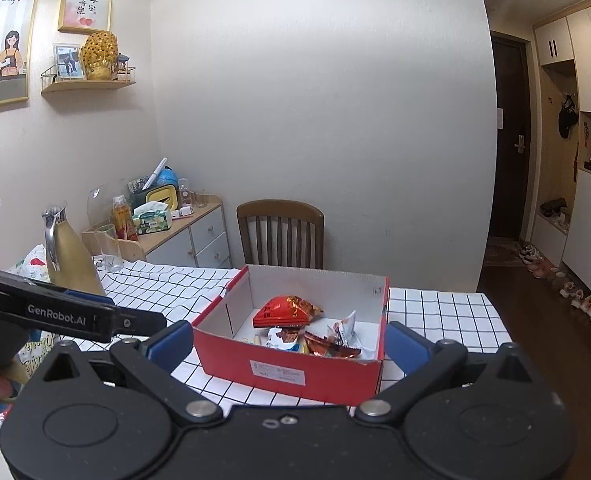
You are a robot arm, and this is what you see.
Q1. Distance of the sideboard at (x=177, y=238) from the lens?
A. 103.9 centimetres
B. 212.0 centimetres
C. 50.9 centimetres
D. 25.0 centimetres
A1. A. 103.9 centimetres

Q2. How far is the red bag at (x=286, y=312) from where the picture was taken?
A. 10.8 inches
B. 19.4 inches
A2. B. 19.4 inches

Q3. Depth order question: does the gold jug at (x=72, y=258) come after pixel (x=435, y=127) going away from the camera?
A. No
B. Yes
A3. A. No

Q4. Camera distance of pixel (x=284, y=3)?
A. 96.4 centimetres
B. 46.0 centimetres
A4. A. 96.4 centimetres

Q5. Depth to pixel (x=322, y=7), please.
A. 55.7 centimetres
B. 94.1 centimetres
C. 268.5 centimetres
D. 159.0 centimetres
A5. B. 94.1 centimetres

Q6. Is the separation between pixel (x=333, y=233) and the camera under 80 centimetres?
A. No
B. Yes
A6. A. No

